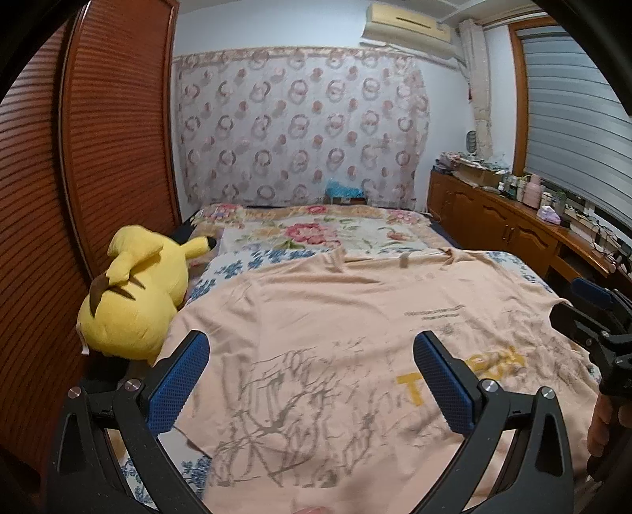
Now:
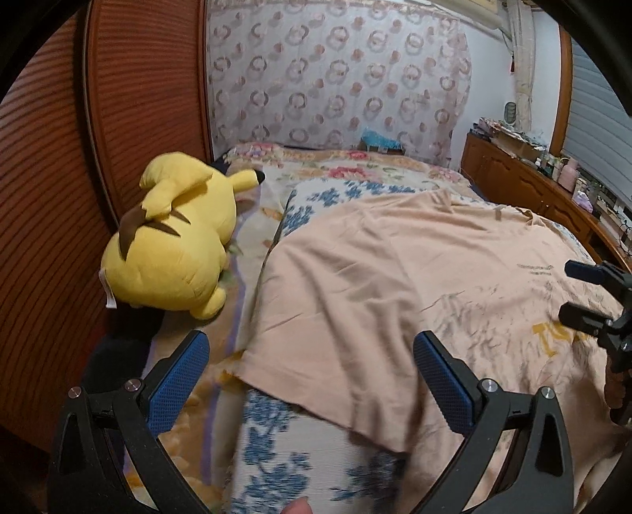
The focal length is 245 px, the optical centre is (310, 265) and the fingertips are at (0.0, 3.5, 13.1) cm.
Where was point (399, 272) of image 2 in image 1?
[256, 332]
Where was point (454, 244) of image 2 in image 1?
[328, 303]
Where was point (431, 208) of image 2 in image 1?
[322, 269]
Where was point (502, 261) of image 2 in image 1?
[383, 313]
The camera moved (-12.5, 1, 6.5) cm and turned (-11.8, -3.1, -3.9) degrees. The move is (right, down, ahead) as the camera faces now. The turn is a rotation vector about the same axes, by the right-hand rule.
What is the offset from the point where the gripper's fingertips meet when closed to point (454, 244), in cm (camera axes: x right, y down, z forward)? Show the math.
In image 1: (328, 303)
Lens distortion: too large to triangulate
Estimated depth ≈ 24.1 cm
Right of the camera ≈ 16.2 cm
Down from the camera ≈ -2.3 cm
From the fingertips = (right, down, depth) - fingertips = (16.2, -2.3, 24.1) - (0.0, 3.5, 13.1) = (16.2, -5.8, 11.0) cm
Between the fingers? no
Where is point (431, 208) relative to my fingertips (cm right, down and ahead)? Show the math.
In image 1: (322, 269)
Lens distortion: too large to triangulate
Estimated depth ≈ 30.1 cm
Right of the camera ≈ 16.6 cm
Down from the camera ≈ -7.9 cm
From the fingertips = (right, down, depth) - fingertips = (16.6, -7.9, 30.1) - (0.0, 3.5, 13.1) = (16.6, -11.4, 17.0) cm
Between the fingers? no
